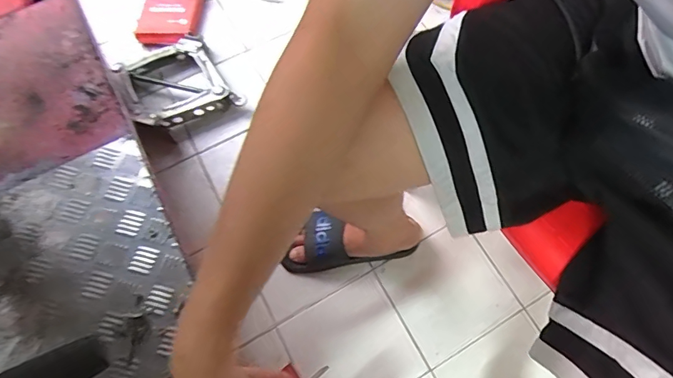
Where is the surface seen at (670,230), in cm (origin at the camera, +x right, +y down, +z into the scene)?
(27.4, 3.4, 35.2)

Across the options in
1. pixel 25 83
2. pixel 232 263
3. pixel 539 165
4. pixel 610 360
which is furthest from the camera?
pixel 25 83

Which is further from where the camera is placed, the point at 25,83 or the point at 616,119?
the point at 25,83

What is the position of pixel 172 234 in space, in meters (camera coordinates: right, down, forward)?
(-0.245, 0.067, 0.741)

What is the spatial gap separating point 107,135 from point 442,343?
0.675 metres

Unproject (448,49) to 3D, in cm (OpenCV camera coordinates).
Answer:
(9.9, -12.3, 38.9)

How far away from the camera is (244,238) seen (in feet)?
1.020

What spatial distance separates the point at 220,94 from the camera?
98.8 centimetres

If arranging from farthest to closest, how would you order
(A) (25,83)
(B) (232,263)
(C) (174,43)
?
(C) (174,43) → (A) (25,83) → (B) (232,263)

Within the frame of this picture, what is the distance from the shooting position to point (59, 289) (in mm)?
721

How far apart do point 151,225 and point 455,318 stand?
533 mm

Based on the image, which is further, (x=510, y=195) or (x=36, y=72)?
(x=36, y=72)

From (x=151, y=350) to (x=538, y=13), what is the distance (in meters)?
0.650

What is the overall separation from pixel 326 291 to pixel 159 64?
0.630 metres

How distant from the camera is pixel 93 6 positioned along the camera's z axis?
1.090 meters

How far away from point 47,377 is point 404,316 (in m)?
0.539

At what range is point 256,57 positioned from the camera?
3.616 ft

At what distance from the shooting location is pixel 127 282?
0.720m

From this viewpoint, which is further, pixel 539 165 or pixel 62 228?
pixel 62 228

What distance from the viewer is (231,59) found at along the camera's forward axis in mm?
1081

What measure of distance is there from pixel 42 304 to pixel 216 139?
0.427 metres

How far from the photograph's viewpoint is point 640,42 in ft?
1.258

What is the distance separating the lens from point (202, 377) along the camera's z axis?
317 millimetres
